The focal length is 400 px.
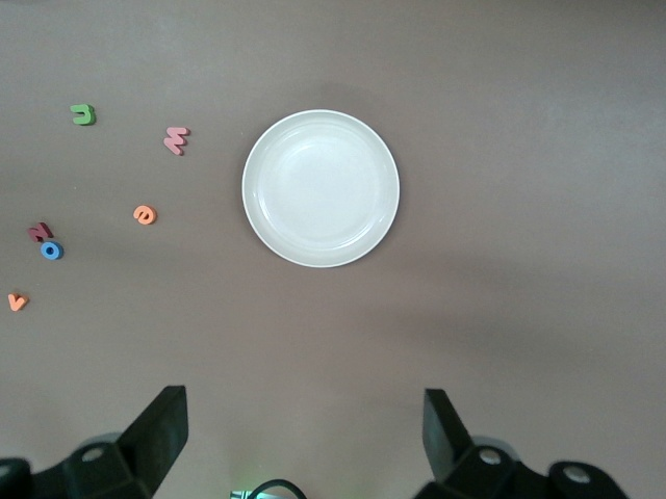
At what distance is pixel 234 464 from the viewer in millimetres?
643

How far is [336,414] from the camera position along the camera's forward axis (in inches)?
24.15

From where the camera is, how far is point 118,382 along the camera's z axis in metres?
0.613

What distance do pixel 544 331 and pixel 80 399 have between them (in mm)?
707

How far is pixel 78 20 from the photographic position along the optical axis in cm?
48.6

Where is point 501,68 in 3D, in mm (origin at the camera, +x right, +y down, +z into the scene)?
(201, -223, 487)

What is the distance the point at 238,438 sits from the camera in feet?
2.068

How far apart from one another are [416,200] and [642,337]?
38.3 cm

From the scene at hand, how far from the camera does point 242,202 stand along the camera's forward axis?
0.537 m

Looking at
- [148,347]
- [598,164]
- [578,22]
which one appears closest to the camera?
[578,22]

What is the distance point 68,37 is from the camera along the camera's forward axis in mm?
491

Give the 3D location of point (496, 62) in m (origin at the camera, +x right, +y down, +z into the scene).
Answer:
(0.196, -0.229, 0.485)

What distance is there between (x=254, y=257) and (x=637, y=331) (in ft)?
1.803

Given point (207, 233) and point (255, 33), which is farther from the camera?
point (207, 233)

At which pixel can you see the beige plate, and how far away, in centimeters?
(319,187), 52.3 centimeters

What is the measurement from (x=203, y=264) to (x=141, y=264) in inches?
3.52

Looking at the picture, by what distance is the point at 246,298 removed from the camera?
57.2 centimetres

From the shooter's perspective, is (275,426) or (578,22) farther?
(275,426)
